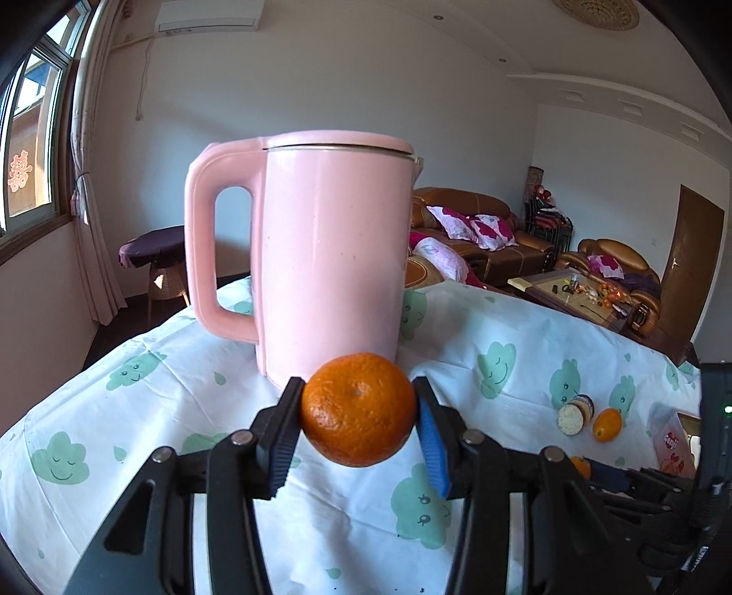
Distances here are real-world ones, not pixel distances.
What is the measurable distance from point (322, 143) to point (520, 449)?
276 mm

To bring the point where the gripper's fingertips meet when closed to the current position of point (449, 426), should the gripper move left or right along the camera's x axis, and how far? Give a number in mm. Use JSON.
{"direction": "right", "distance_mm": 30}

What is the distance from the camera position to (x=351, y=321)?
0.21m

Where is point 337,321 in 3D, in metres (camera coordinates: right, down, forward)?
(-0.015, 0.006, 0.204)

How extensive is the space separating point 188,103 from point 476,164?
3.12 m

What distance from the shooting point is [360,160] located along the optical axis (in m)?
0.15

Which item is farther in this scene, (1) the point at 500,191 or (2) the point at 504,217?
(1) the point at 500,191

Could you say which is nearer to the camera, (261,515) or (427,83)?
(261,515)

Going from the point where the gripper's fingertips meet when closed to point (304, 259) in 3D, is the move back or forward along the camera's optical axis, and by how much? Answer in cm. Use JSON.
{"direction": "forward", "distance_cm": 5.1}

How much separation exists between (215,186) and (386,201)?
0.12m

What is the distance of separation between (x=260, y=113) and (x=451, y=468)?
2.25m

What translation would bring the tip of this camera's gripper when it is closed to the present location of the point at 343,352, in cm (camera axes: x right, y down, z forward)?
(-1.1, -0.4, 8.8)

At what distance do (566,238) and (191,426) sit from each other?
4532mm

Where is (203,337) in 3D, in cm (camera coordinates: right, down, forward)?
(-15.4, 2.4, 24.9)

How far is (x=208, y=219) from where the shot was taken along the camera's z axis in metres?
0.17

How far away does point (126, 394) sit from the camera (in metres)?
0.17

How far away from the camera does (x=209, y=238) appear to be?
0.18 metres

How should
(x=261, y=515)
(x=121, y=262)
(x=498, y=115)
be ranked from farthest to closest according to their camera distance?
(x=498, y=115) → (x=121, y=262) → (x=261, y=515)

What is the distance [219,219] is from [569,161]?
4684mm

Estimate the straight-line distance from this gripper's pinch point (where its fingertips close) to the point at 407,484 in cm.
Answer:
9.3

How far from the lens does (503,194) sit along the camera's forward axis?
333.5 cm

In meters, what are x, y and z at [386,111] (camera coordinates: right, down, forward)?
(0.263, -1.822, 2.048)

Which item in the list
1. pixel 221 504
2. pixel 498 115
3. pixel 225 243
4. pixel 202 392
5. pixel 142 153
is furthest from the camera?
pixel 498 115

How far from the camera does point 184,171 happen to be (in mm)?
1498

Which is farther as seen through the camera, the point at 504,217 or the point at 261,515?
the point at 504,217

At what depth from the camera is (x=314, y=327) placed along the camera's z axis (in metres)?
0.20

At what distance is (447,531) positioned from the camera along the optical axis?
0.420 ft
